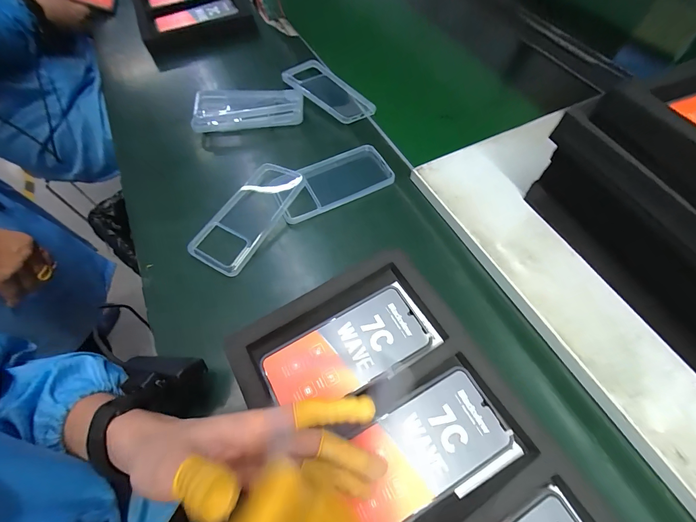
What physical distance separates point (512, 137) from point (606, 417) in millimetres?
357

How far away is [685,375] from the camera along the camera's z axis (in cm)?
29.9

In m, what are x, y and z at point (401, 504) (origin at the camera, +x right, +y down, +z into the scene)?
(0.044, 0.200, 0.256)

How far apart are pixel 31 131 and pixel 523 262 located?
1.05m

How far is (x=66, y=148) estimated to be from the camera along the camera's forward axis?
0.76 metres

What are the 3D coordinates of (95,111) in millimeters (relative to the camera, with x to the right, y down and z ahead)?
(-635, -376, 783)

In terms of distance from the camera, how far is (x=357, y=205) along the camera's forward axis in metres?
0.43

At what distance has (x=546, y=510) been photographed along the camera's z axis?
0.25 meters

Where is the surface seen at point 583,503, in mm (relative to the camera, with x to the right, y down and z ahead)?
(188, 193, 249)

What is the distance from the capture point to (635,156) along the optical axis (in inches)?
12.21

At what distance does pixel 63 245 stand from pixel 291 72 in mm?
549

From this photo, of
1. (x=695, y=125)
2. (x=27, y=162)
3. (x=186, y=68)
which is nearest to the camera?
(x=695, y=125)

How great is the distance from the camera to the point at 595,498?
0.26m

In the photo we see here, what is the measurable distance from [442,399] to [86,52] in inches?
43.07

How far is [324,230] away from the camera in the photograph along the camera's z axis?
414 millimetres

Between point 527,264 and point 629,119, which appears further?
point 527,264

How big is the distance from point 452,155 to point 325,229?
21.1 centimetres

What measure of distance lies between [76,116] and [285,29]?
57.3 centimetres

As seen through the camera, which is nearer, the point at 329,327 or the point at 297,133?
the point at 329,327

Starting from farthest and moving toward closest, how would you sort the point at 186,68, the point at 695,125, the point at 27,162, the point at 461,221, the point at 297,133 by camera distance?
1. the point at 27,162
2. the point at 186,68
3. the point at 297,133
4. the point at 461,221
5. the point at 695,125

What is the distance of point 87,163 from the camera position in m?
0.84

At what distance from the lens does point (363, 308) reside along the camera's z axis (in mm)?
337

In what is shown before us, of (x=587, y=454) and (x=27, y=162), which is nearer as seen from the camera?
(x=587, y=454)
